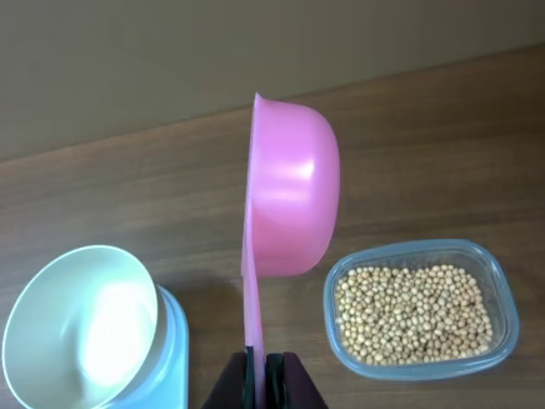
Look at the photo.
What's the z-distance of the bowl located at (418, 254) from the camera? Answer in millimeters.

Estimated at 386 mm.

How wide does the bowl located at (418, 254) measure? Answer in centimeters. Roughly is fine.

I'd put it at 16 cm.

